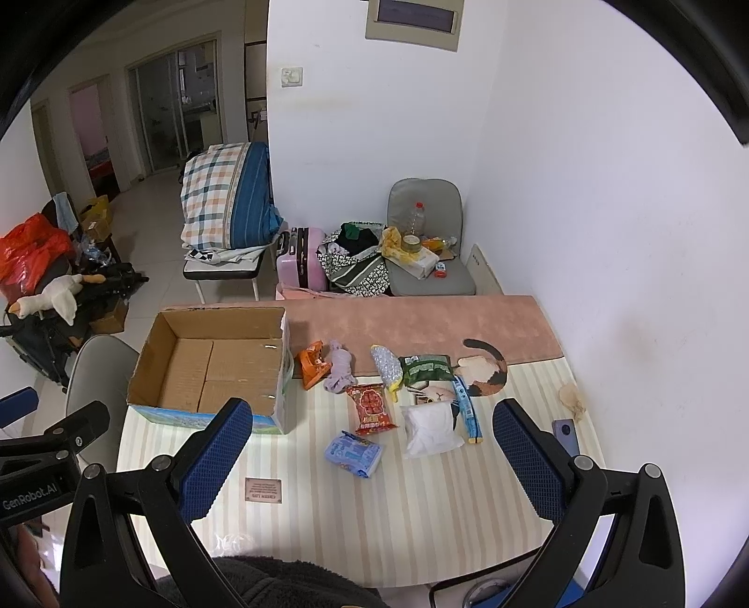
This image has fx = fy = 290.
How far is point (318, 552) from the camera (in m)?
0.39
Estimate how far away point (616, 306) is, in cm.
52.8
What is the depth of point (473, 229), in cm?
134.9
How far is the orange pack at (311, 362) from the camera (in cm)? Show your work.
True size ≈ 7.9 cm
Opposite edges: (306, 348), (319, 382)
Size in the image = √((319 − 306)² + (382 − 348)²) = 36 px
Distance = focal length × true size / size in the image = 290 × 7.9 / 36 = 63.6 cm
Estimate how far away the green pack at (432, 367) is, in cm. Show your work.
True size ≈ 11.6 cm
Opposite edges: (402, 372), (451, 365)
Size in the image = √((451 − 402)² + (372 − 365)²) = 49 px
Distance = focal length × true size / size in the image = 290 × 11.6 / 49 = 68.7 cm
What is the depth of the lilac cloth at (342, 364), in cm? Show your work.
True size ≈ 10.2 cm
Opposite edges: (337, 393), (345, 349)
Size in the image = √((345 − 337)² + (393 − 349)²) = 45 px
Distance = focal length × true size / size in the image = 290 × 10.2 / 45 = 65.7 cm
